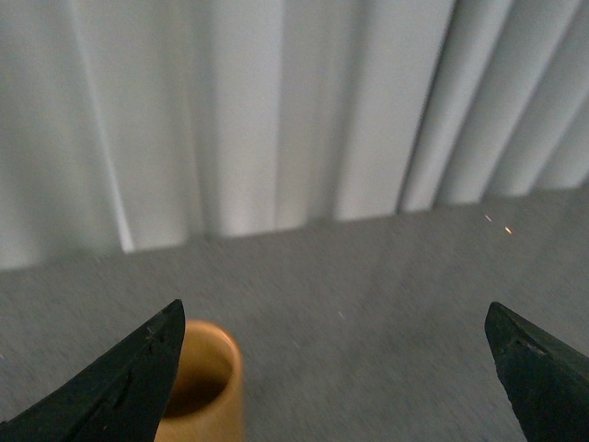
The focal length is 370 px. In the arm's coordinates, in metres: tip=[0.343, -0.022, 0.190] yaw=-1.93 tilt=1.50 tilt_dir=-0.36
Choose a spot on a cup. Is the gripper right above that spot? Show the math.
Cup: pixel (197, 419)
Going straight down, the gripper lands: below the picture
Offset right in the picture ≈ -0.063 m
Offset up in the picture ≈ 0.049 m
Picture right, in the arm's axes = (cos(yaw), sin(yaw)) = (cos(-1.93), sin(-1.93)) = (-0.352, -0.936)
Picture up, in the arm's axes = (-sin(yaw), cos(yaw)) = (0.936, -0.352)
Move = offset right · picture right + offset up · picture up = -0.063 · (-0.352, -0.936) + 0.049 · (0.936, -0.352) = (0.068, 0.042) m
Target = tip + move = (0.343, -0.022) + (0.068, 0.042) = (0.411, 0.020) m
Distance to move = √(0.068² + 0.042²) = 0.080 m
Lined up (within 0.02 m)? 0.080 ≥ 0.02, so no
